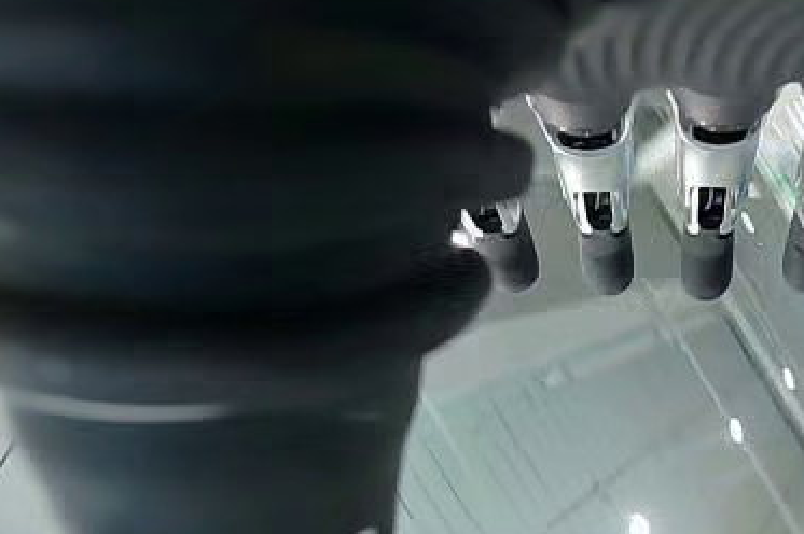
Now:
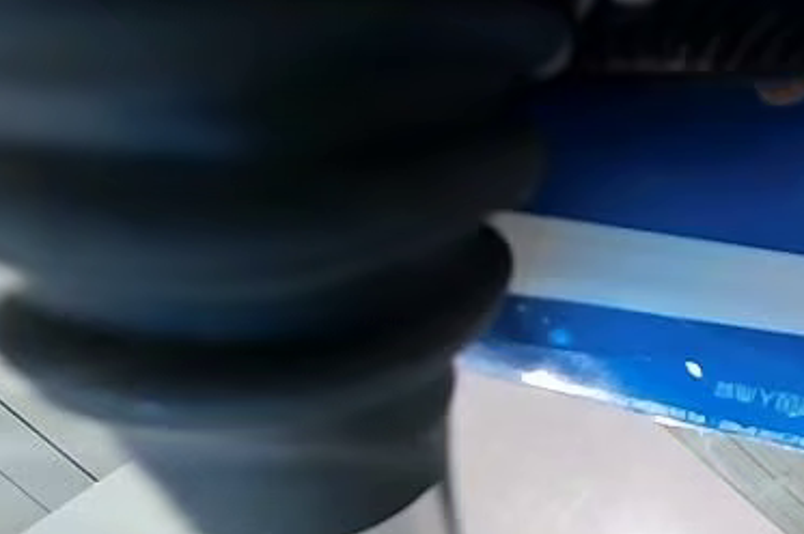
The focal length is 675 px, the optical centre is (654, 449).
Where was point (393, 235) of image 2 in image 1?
on the gripper
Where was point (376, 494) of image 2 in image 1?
on the gripper
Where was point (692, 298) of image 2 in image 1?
out of view
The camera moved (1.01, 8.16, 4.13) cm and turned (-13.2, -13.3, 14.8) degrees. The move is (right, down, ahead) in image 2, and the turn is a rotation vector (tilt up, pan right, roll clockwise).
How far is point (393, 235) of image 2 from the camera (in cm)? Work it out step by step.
Match in image 1: it moves with the camera, so can't triangulate
Estimated depth ≈ 6.4 cm
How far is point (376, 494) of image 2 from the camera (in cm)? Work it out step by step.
Match in image 1: it moves with the camera, so can't triangulate
Estimated depth ≈ 8.6 cm
